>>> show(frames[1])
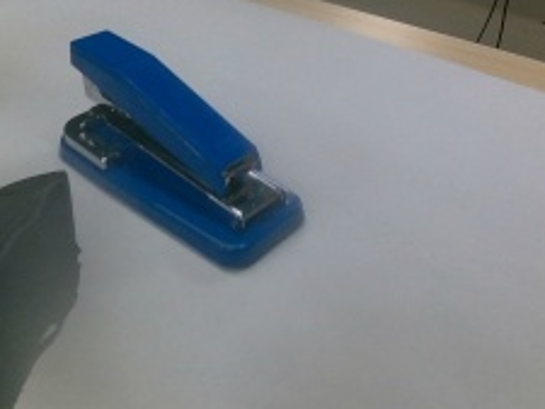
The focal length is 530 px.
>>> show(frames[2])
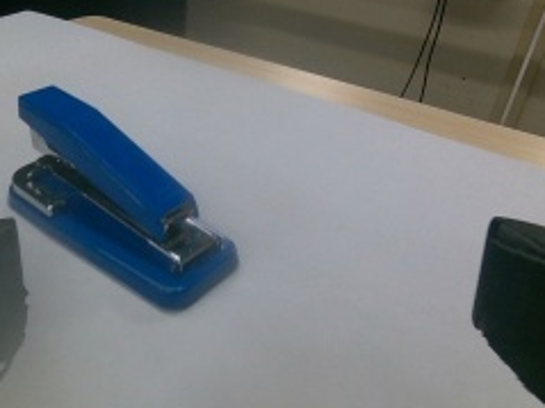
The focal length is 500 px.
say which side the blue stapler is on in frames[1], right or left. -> left
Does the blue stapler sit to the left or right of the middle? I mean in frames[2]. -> left
